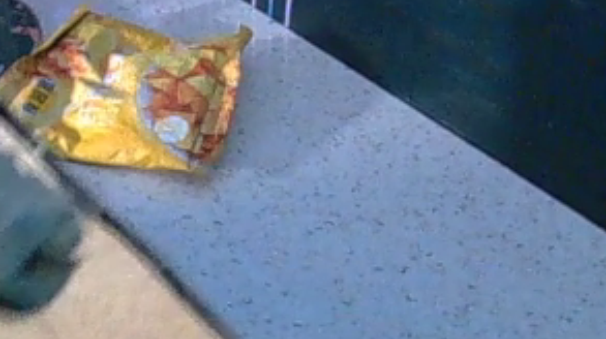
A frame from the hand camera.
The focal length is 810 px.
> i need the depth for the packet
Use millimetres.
482
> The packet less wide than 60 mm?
nope
